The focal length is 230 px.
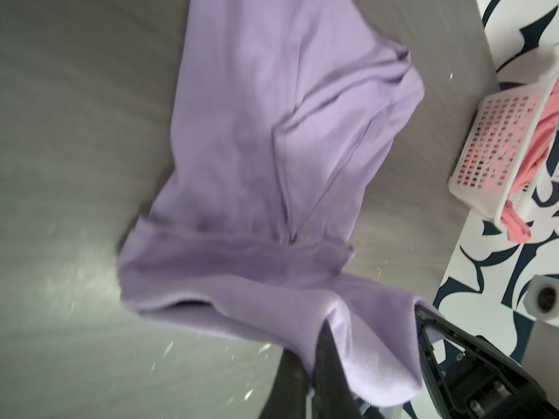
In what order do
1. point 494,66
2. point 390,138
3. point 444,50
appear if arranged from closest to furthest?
1. point 390,138
2. point 444,50
3. point 494,66

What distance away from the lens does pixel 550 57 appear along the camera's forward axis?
1.276 feet

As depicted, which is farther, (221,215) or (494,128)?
(494,128)

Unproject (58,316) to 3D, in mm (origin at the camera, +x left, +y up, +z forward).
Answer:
(139, -63, 170)

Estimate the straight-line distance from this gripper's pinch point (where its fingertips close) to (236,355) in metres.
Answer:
0.206

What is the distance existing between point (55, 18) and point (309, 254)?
0.783 feet

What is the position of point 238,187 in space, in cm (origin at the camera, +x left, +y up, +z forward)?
(3.3, 1.8, 20.5)

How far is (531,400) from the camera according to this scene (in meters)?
0.142

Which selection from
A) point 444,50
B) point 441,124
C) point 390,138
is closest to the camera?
point 390,138

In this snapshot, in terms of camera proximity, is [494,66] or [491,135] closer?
[491,135]

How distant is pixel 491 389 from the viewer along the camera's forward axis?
0.154 metres

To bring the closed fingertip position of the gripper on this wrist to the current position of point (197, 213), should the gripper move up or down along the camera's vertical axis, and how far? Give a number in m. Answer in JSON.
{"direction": "up", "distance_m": 0.045}

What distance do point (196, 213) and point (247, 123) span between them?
7.8 cm

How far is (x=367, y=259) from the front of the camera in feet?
1.185

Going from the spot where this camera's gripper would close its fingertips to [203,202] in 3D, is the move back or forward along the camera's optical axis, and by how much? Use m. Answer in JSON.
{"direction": "forward", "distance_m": 0.097}

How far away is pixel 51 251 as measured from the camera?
157 millimetres

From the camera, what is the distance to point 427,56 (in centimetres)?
29.2

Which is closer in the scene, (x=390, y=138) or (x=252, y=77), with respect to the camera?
(x=252, y=77)

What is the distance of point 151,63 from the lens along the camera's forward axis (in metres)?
0.151

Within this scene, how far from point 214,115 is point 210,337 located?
0.193 meters

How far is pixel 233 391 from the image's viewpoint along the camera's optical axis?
0.281m

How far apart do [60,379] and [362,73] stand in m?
0.339

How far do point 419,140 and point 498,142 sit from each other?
0.173 m

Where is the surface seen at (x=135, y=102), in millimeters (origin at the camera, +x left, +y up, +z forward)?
(87, 62, 153)

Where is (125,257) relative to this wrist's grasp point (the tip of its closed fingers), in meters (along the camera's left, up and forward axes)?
(0.115, 0.017, 0.081)

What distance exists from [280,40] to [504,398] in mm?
296

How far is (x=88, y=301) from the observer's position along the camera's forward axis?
0.577 ft
